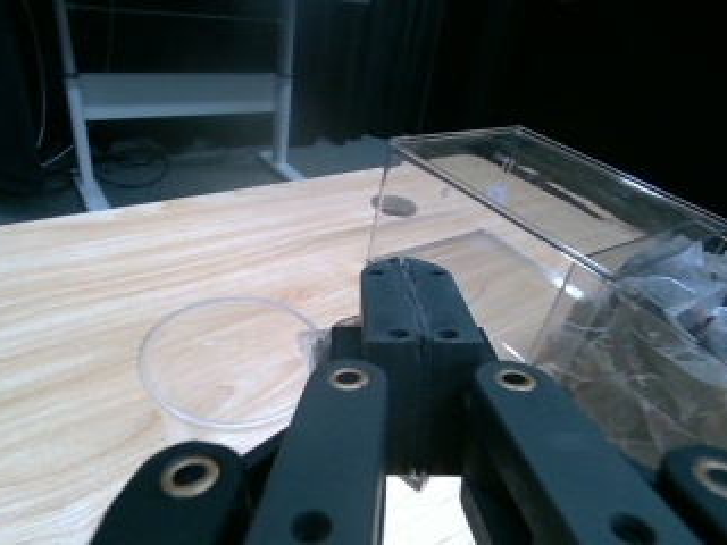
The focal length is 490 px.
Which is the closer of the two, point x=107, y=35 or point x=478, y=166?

Point x=478, y=166

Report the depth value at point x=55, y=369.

28 centimetres

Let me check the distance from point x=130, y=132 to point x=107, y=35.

53 centimetres

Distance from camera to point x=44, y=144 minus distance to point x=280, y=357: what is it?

130 centimetres

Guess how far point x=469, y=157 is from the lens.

42 centimetres

